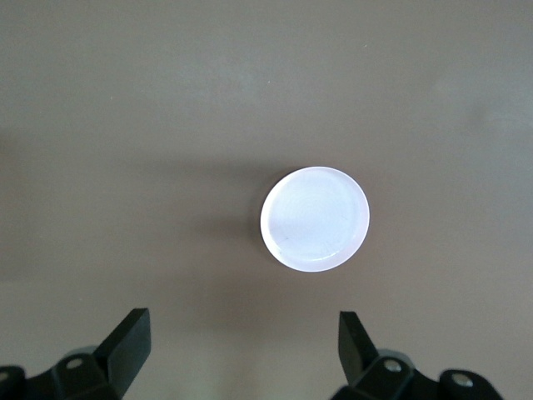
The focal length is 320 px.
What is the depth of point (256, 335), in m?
0.61
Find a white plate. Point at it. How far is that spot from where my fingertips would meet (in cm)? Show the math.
Where the fingertips would meet: at (247, 318), depth: about 16.4 cm
White plate: at (315, 214), depth: about 55.2 cm
Forward = object depth - fingertip depth = 55.2 - 16.4 = 38.8 cm
Right of the fingertips: about 9.0 cm
Down from the fingertips: about -3.7 cm
Total distance = sqrt(forward^2 + right^2 + down^2) = sqrt(38.8^2 + 9.0^2 + (-3.7)^2) = 40.0 cm
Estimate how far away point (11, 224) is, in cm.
52.3
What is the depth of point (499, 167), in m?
0.56
